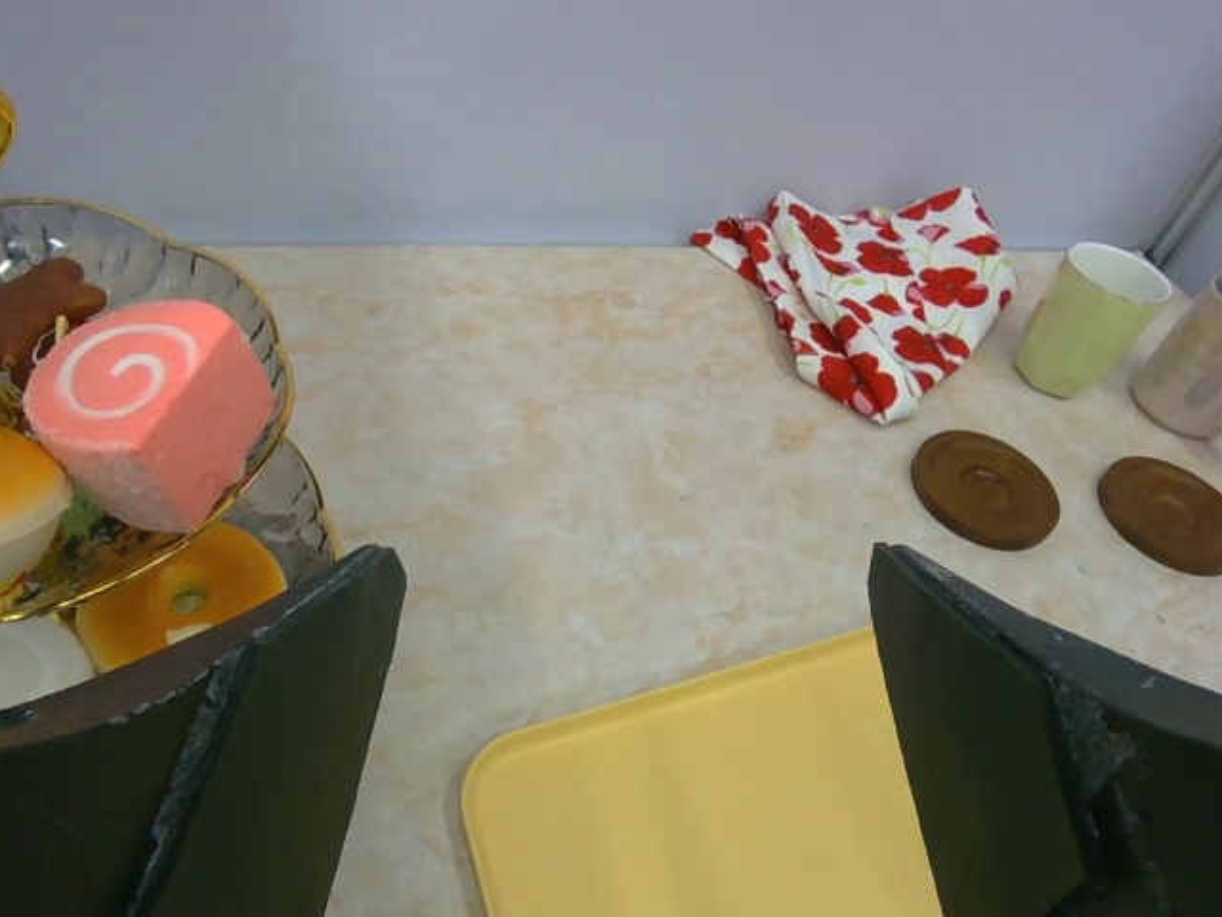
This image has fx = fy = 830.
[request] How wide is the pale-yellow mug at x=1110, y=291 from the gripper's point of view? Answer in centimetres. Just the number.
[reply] 8.0
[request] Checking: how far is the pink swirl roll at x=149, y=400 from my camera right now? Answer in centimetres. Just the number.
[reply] 21.1
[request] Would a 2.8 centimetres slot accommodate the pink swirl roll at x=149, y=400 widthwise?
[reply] No.
